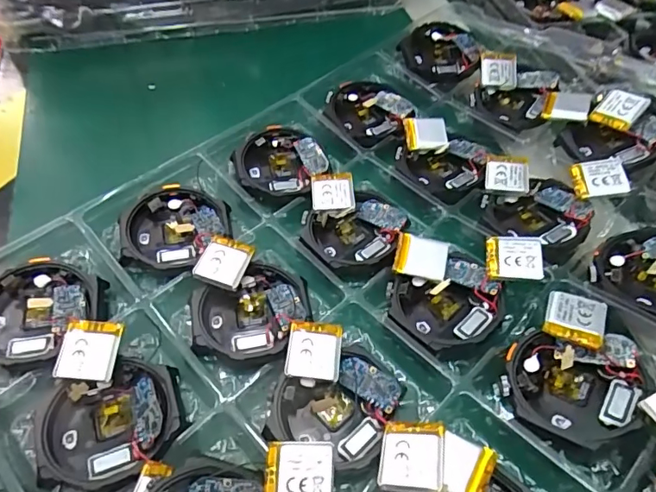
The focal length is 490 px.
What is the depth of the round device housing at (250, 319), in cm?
21.5
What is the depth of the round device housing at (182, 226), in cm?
24.1
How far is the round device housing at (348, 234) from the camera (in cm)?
24.4
